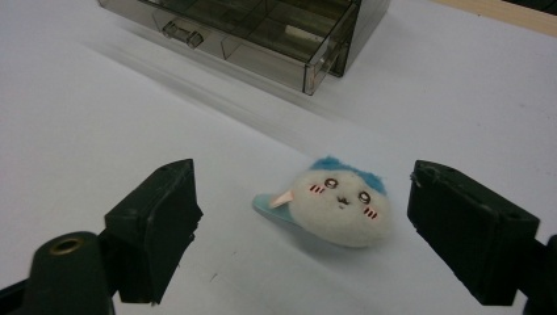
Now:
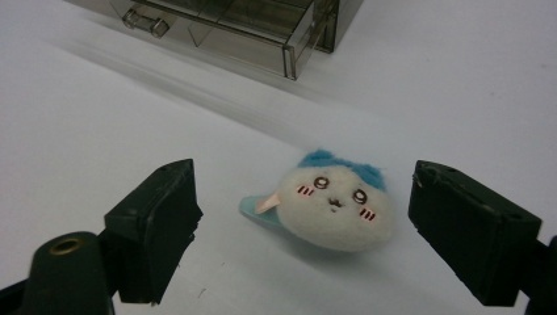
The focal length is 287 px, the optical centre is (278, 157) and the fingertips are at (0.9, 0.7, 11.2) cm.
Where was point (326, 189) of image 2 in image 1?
[335, 189]
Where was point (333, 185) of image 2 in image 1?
[341, 186]
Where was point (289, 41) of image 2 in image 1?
[311, 60]
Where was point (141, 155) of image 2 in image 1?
[161, 152]
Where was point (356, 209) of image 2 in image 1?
[361, 207]
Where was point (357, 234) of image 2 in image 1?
[361, 229]
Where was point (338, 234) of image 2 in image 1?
[344, 228]
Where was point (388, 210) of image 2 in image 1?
[388, 211]
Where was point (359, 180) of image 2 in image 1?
[364, 183]
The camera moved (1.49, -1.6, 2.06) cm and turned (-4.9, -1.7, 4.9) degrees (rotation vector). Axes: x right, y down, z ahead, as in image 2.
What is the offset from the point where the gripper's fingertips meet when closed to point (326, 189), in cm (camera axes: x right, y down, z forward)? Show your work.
Same point in image 1: (335, 189)
Lens distortion: small
With the camera's turn undone = (335, 189) rotated by (4.9, 1.7, -4.9) degrees = (345, 159)
Shift in y = 159 - 189 = -30 px
Pixels from centre = 159 - 157 = 2 px
Depth = (focal length · move down - pixels from centre · move ahead) / shift = (287 · (-1.6) - 2 · 2.06) / (-30) = (-459.2 - 4.12) / (-30) = -463.32 / (-30) = 15.4 cm
Right of the camera = (x - centre x) · depth / focal length = (326 - 278) · 15.4 / 287 = 2.6 cm
Down from the camera = (y - centre y) · depth / focal length = (189 - 157) · 15.4 / 287 = 1.7 cm
Offset = (right, down, depth) - fingertips = (2.6, 1.7, 15.4) - (0.9, 0.7, 11.2) = (1.7, 1.0, 4.2) cm
Would closing now pinch that exact spot? no
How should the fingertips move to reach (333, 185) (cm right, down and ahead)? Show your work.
Same point in image 1: (341, 186)
Lens distortion: small
With the camera's turn undone = (341, 186) rotated by (4.9, 1.7, -4.9) degrees = (351, 156)
Shift in y = 156 - 185 = -29 px
Pixels from centre = 156 - 157 = -1 px
Depth = (focal length · move down - pixels from centre · move ahead) / shift = (287 · (-1.6) - (-1) · 2.06) / (-29) = (-459.2 - (-2.06)) / (-29) = -457.14 / (-29) = 15.8 cm
Right of the camera = (x - centre x) · depth / focal length = (333 - 278) · 15.8 / 287 = 3.0 cm
Down from the camera = (y - centre y) · depth / focal length = (185 - 157) · 15.8 / 287 = 1.5 cm
Offset = (right, down, depth) - fingertips = (3.0, 1.5, 15.8) - (0.9, 0.7, 11.2) = (2.1, 0.8, 4.6) cm
Would closing now pinch that exact spot? no
